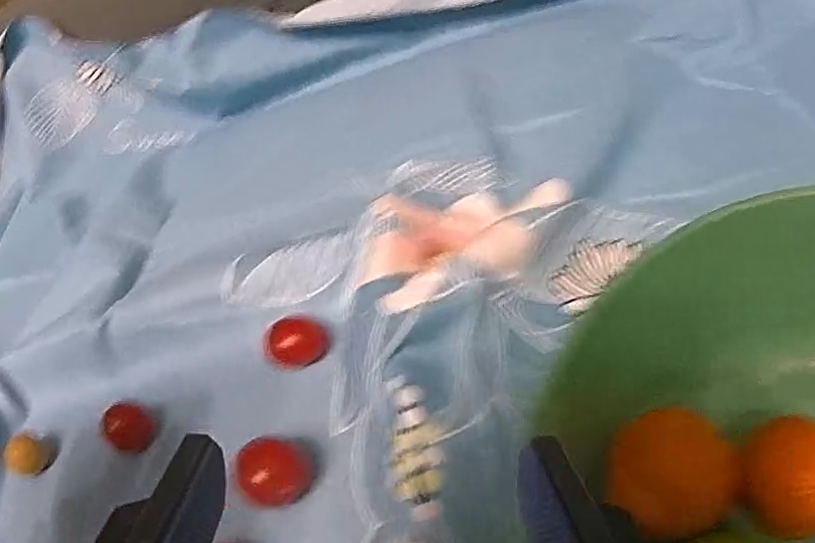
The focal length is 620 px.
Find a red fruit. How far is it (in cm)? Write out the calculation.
Location: (272, 468)
Edge pixels: (273, 438), (273, 506)
Size in pixels = 506 − 438 = 68 px
Actual size ≈ 2.8 cm
Distance from the camera = focal length × actual size ÷ size in pixels = 620 × 2.8 ÷ 68 = 25.5 cm
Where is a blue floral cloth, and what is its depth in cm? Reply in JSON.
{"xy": [428, 163], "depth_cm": 37.7}
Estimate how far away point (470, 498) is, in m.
0.20
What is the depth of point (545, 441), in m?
0.11
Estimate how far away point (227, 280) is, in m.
0.33
